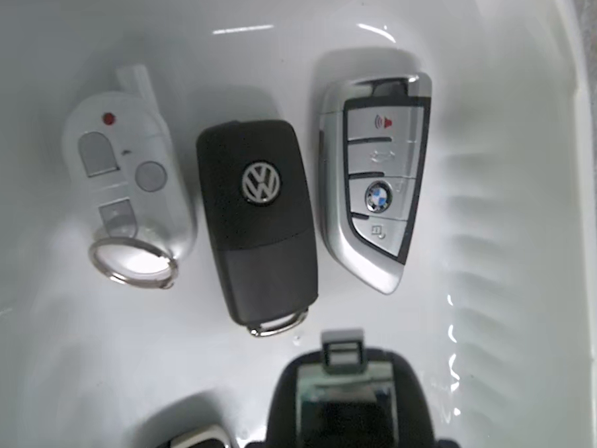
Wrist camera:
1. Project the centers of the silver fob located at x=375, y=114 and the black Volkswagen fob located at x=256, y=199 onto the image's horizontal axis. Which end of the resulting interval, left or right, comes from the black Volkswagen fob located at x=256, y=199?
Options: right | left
left
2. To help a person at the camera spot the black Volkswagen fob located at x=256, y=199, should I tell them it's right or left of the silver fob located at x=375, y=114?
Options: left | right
left
